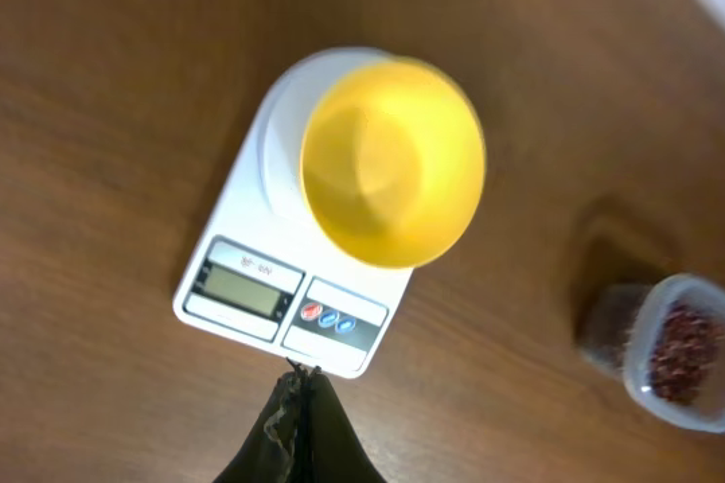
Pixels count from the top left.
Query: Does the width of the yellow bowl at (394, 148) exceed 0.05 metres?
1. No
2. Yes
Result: 2
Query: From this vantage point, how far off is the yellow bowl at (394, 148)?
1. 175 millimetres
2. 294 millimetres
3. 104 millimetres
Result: 2
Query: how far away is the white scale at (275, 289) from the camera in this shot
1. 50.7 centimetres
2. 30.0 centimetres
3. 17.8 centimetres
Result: 2
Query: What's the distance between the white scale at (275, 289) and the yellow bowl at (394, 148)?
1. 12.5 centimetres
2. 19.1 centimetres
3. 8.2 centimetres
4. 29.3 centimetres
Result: 1
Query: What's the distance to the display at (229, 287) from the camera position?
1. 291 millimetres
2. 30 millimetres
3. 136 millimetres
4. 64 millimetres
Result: 1
